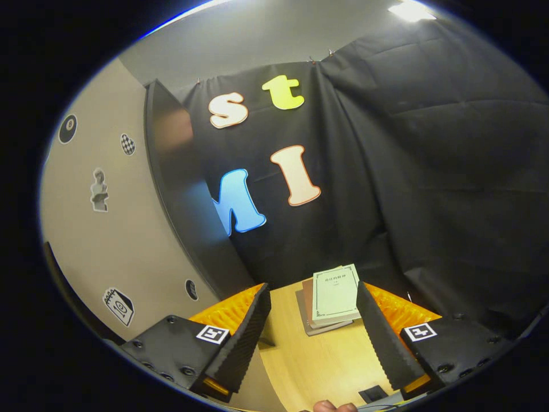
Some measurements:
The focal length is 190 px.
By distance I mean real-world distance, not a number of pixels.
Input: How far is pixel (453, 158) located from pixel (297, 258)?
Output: Looks like 84.0 centimeters.
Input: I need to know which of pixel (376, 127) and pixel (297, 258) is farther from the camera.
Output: It's pixel (297, 258).
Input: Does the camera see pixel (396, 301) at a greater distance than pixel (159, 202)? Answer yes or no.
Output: No.
